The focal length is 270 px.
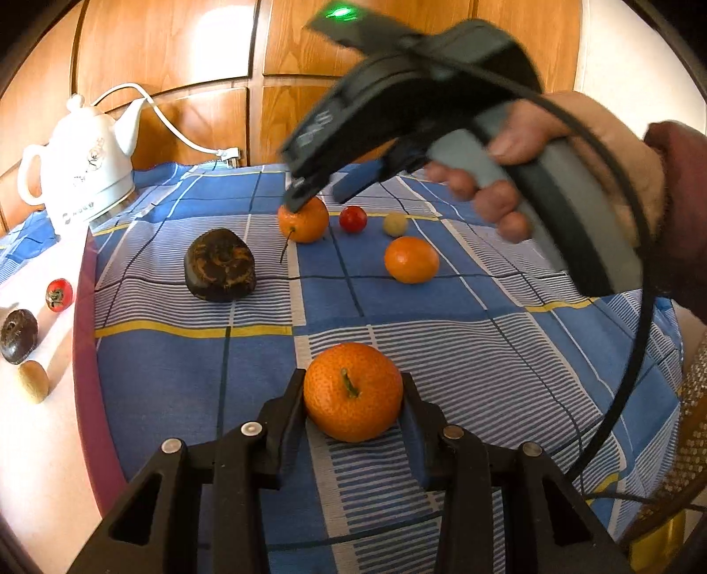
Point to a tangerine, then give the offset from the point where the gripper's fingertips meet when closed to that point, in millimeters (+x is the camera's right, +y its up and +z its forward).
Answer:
(352, 390), offset (1, 6, -39)

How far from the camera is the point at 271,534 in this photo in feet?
0.22

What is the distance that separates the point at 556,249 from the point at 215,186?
0.37 metres

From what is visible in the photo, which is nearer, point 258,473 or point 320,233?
point 258,473

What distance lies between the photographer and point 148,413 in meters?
0.09

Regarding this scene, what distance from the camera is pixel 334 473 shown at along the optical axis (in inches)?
3.58

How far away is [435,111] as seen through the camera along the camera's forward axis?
7.9cm

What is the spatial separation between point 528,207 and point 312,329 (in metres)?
0.12

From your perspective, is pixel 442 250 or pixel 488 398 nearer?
pixel 488 398

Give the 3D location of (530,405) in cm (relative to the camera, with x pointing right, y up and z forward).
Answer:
(9.8, -5.4, 11.8)

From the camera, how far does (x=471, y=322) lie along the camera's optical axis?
171mm

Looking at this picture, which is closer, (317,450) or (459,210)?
(317,450)

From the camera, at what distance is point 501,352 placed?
0.15 meters

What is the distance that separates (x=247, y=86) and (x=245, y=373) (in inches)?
18.27

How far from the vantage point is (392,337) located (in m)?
0.15

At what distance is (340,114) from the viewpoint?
87 mm

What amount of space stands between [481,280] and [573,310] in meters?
0.11

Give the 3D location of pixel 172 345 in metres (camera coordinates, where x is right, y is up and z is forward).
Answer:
(-0.096, -0.020, 0.123)
